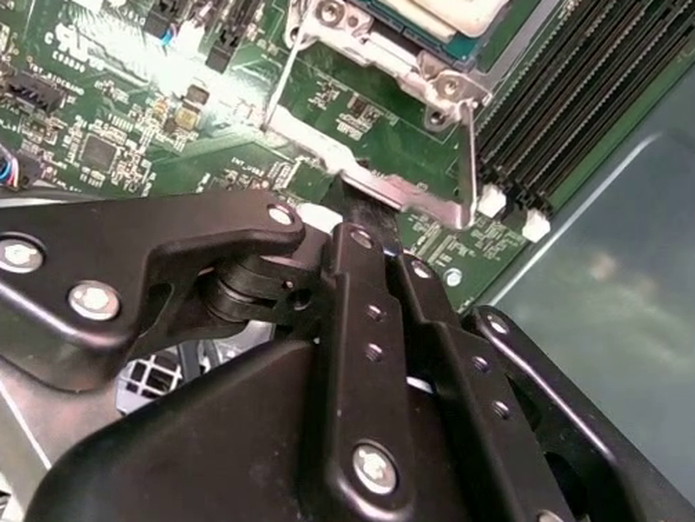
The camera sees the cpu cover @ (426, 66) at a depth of 180 mm.
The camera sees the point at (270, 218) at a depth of 112 mm.
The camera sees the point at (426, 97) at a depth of 186 mm.
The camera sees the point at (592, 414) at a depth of 109 mm.
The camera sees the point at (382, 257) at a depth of 124 mm.
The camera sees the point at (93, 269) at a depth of 73 mm.
